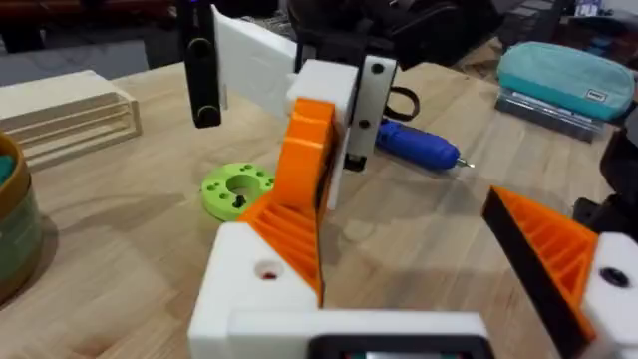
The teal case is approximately 12.1cm in width.
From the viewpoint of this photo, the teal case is 71.8cm away.
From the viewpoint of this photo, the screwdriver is 51.6cm away.
